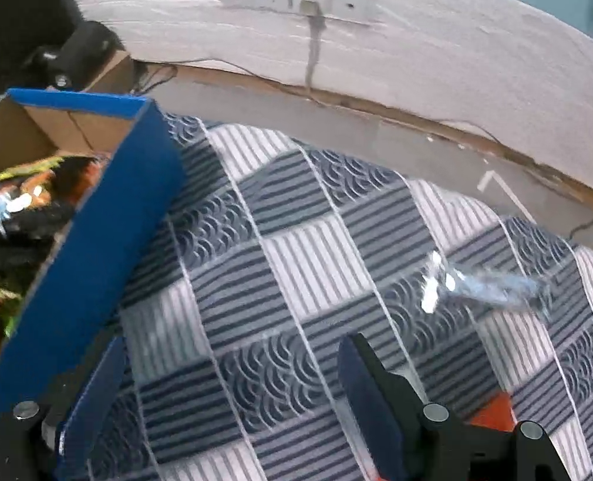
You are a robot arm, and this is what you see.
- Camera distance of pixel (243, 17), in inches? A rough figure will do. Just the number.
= 29
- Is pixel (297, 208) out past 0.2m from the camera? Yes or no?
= yes
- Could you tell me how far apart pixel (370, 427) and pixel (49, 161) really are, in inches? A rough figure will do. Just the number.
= 11
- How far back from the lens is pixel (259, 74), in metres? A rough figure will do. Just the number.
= 0.89
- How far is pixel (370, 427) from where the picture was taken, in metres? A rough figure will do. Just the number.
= 0.09
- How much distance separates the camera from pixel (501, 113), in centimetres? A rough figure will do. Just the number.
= 72
